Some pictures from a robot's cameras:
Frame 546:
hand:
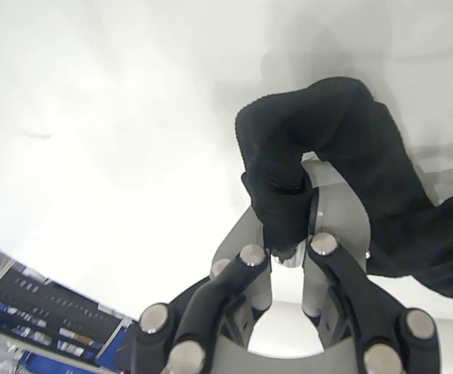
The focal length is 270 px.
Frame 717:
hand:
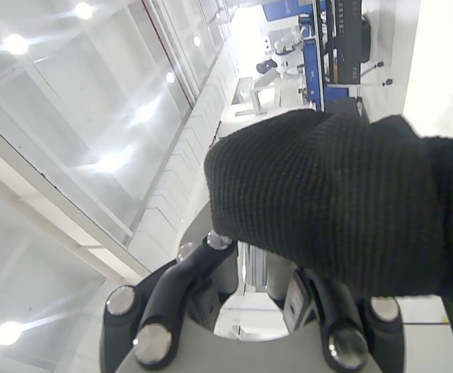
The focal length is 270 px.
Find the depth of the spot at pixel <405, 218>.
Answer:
0.075 meters
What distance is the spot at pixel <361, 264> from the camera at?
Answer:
0.078 meters
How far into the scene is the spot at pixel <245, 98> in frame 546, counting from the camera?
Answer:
0.143 meters
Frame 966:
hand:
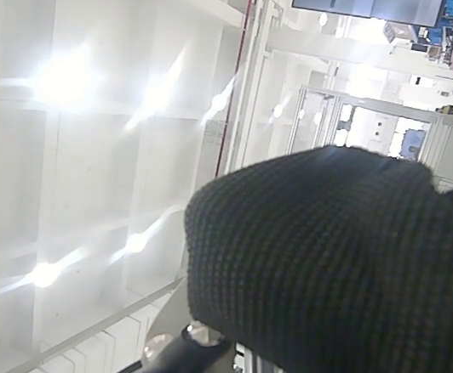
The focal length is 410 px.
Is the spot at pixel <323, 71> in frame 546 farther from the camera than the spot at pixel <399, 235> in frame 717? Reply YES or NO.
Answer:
YES
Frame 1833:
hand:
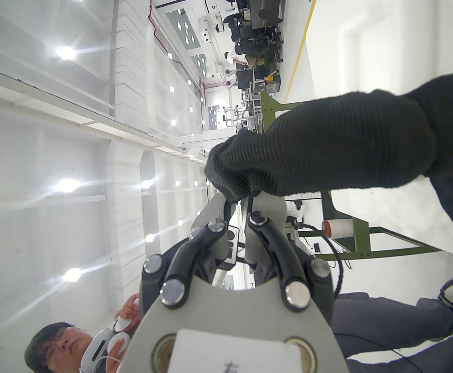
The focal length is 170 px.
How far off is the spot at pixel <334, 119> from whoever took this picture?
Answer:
0.103 meters
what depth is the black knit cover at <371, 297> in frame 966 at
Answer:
0.059 meters
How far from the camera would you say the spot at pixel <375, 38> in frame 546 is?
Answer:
0.107 meters
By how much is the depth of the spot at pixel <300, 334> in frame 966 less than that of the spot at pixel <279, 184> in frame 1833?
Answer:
0.055 meters
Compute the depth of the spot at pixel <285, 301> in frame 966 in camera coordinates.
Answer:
0.062 meters
